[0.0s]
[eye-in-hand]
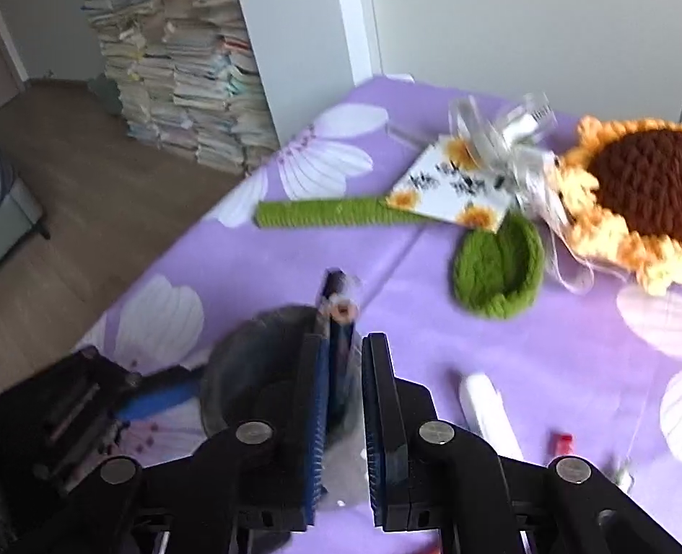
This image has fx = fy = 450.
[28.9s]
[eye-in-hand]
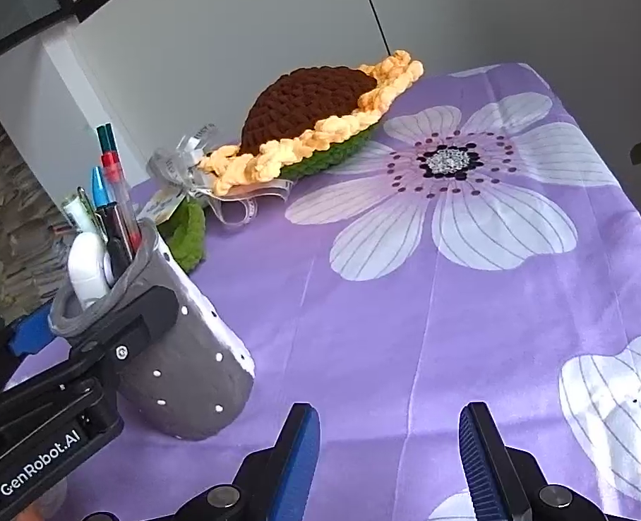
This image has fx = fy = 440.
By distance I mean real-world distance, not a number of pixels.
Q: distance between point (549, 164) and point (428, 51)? 459 mm
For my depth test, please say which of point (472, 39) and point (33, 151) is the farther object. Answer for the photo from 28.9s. point (33, 151)
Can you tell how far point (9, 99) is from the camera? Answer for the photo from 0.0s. 2678 mm
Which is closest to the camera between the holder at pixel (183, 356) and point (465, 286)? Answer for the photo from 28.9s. the holder at pixel (183, 356)
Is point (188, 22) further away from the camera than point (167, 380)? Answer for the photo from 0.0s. yes
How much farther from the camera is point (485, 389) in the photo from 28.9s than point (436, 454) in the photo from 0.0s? 95 mm
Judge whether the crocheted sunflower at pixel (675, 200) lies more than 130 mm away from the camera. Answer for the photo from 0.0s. yes
